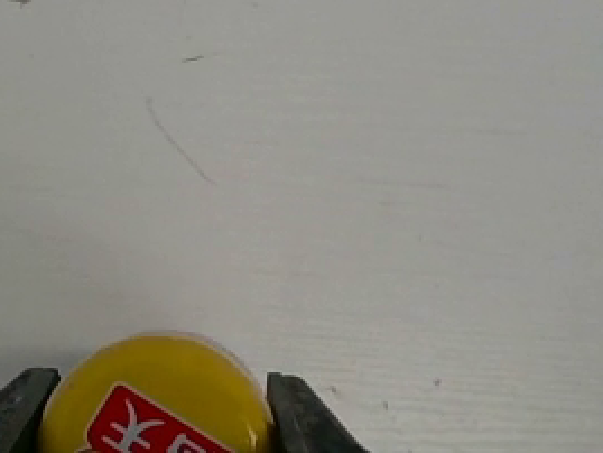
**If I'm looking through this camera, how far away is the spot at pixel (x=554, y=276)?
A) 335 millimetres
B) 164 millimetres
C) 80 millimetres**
A

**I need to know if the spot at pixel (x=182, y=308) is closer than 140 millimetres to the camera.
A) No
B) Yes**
A

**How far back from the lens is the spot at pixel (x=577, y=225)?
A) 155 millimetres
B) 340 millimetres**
B

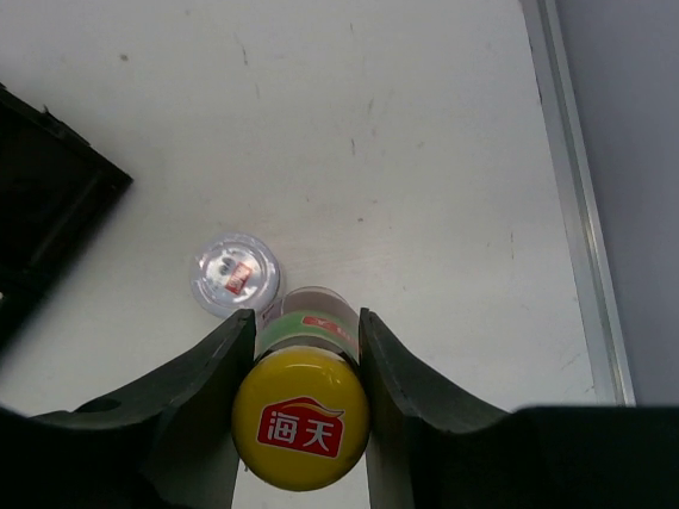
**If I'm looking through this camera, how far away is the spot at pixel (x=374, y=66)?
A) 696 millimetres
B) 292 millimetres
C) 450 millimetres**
C

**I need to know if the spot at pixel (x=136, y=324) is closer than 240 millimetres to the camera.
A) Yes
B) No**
B

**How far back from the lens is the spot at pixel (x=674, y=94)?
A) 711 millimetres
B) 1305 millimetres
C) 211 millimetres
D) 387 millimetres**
D

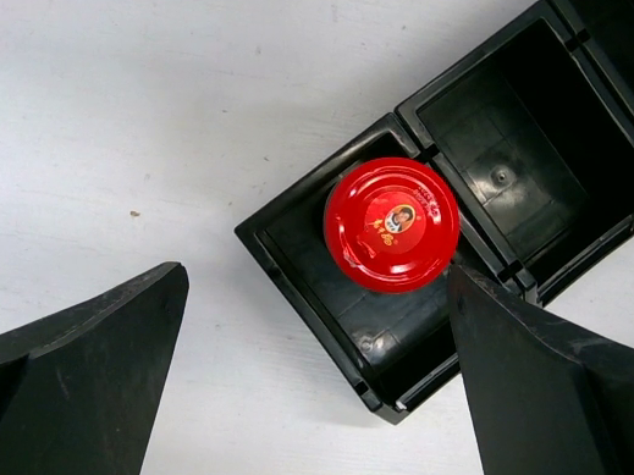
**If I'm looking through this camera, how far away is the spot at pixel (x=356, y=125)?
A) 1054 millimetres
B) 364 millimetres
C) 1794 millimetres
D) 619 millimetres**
B

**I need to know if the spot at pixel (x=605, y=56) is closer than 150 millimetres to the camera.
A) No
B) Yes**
A

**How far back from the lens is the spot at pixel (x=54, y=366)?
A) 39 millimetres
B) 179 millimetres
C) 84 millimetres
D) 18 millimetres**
C

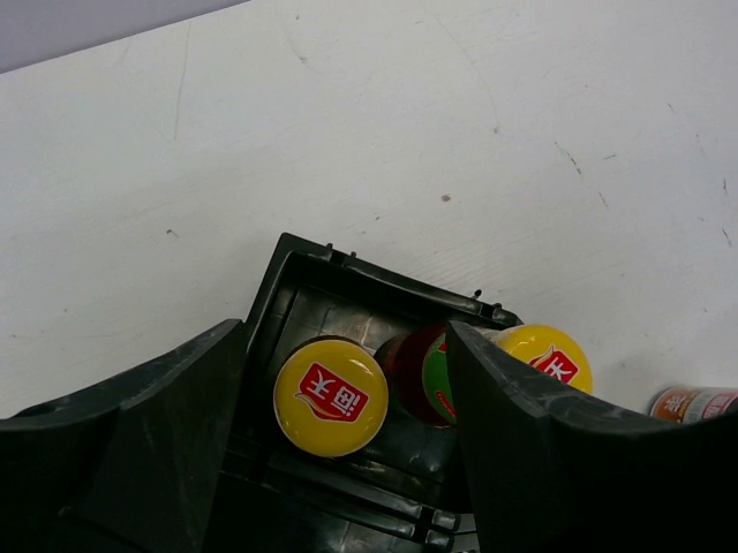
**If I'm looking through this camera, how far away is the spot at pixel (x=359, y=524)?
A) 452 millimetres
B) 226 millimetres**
B

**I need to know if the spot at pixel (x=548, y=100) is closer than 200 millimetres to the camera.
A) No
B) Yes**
A

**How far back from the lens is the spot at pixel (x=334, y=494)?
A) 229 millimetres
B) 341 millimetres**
A

